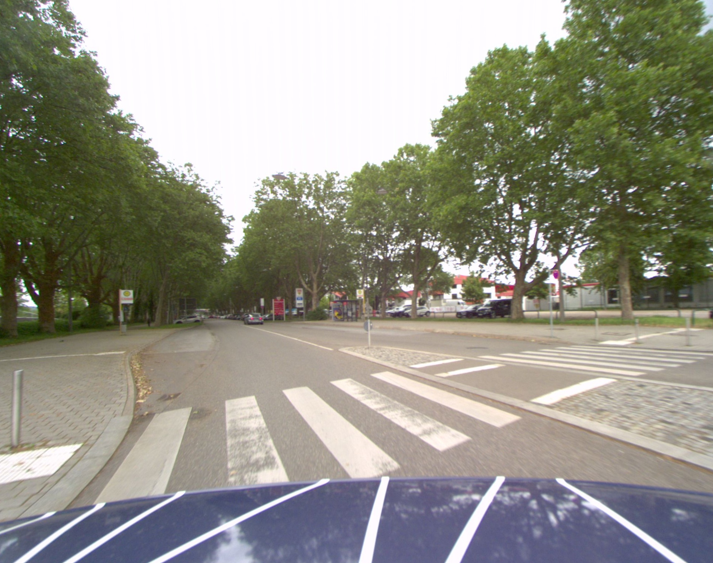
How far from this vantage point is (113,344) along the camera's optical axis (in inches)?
788

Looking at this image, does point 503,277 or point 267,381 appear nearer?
point 267,381

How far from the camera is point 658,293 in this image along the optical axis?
35.8 m

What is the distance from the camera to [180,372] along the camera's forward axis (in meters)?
10.6

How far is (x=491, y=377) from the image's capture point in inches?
302

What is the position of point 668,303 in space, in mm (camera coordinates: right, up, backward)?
(34831, -2351, -34861)

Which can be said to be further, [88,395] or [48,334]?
[48,334]

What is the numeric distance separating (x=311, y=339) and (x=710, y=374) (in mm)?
16099

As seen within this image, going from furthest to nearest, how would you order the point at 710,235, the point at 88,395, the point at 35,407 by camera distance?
the point at 710,235, the point at 88,395, the point at 35,407

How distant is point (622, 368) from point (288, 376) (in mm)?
8747

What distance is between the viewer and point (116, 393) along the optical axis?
7215 mm

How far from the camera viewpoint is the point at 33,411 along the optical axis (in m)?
6.20

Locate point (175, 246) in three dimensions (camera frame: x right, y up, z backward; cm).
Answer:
(-2059, 380, -4191)

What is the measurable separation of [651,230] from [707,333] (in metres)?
5.44

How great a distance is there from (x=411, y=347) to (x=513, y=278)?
1627 cm

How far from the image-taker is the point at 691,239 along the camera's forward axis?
1514 cm

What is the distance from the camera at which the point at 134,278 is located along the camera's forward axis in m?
76.3

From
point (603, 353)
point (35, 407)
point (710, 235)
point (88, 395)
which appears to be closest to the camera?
point (35, 407)

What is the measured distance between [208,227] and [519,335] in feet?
120

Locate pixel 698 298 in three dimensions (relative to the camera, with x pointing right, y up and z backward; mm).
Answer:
(35846, -1748, -32507)

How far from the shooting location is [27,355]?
15875mm

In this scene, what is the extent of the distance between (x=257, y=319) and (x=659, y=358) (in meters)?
42.3

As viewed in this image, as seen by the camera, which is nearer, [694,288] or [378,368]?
[378,368]
